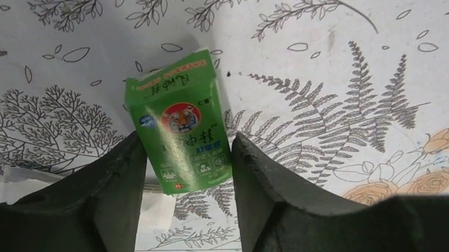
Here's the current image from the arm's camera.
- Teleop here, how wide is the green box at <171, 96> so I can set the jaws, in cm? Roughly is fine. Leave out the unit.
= 3
